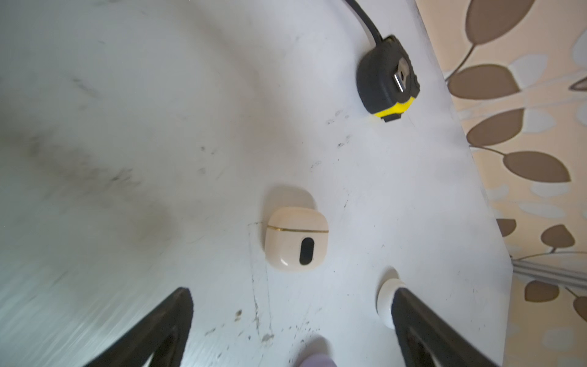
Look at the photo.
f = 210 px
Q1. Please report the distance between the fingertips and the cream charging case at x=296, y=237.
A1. 5.3 centimeters

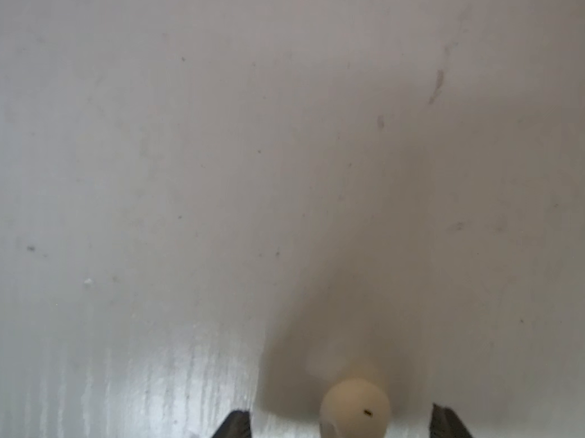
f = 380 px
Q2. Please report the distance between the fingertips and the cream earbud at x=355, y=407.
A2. 0.9 centimeters

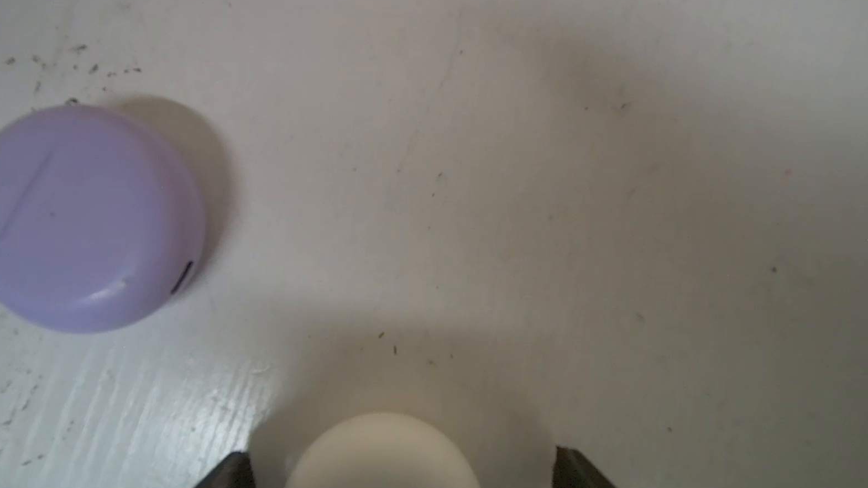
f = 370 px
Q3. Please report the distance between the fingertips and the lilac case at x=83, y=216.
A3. 9.3 centimeters

